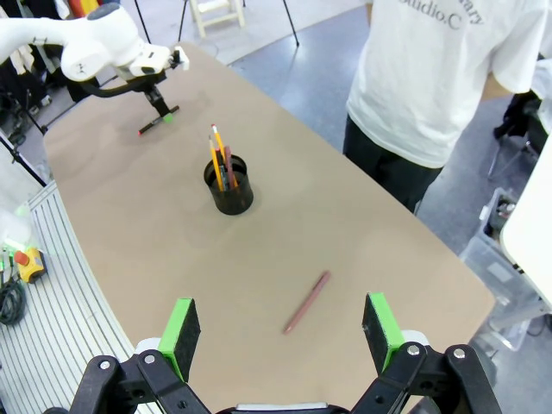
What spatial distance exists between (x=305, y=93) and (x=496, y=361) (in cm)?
209.7

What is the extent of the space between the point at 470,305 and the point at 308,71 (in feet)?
7.080

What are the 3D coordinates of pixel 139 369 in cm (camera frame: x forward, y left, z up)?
(9.2, 4.8, -5.4)

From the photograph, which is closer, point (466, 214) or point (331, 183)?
point (331, 183)

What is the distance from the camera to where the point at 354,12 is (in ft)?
8.846

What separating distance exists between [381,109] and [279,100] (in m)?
1.469

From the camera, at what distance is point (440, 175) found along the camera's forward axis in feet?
5.679

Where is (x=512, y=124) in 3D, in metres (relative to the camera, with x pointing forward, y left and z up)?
(1.691, -1.666, 0.636)

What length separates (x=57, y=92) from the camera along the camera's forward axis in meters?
2.415

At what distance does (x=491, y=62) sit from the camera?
48.3 cm

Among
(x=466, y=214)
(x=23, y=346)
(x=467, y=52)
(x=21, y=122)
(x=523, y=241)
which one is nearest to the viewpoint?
(x=467, y=52)

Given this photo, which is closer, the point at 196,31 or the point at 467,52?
the point at 467,52

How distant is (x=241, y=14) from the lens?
2.508m

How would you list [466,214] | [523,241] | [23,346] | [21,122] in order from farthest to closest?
[21,122], [466,214], [23,346], [523,241]

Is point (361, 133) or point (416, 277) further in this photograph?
point (361, 133)

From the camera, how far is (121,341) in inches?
25.74

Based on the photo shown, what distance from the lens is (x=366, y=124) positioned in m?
0.840

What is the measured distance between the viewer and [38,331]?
0.661 metres

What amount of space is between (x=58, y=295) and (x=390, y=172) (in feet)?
3.394

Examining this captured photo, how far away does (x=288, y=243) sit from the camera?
60.4 centimetres

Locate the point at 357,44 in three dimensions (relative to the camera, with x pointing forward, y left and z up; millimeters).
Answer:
(2407, -713, 1497)

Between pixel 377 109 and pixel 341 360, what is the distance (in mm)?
620

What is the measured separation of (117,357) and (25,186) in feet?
5.796
